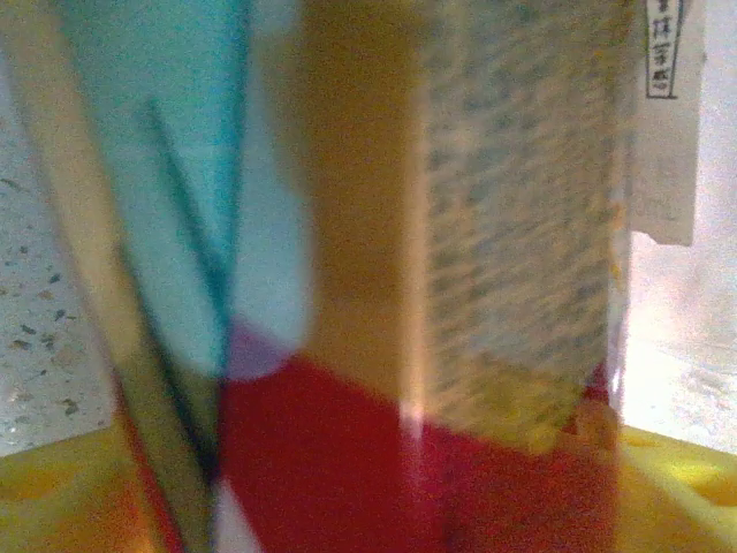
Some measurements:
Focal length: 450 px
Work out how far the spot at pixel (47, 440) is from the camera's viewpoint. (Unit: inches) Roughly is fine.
approx. 4 in
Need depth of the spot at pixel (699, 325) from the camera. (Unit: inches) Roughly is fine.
approx. 6 in
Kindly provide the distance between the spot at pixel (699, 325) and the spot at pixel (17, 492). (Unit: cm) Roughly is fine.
approx. 20 cm
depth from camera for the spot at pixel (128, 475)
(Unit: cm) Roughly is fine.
approx. 7 cm
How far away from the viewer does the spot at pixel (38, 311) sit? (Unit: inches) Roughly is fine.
approx. 3 in
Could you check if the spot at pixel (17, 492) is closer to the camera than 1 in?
no
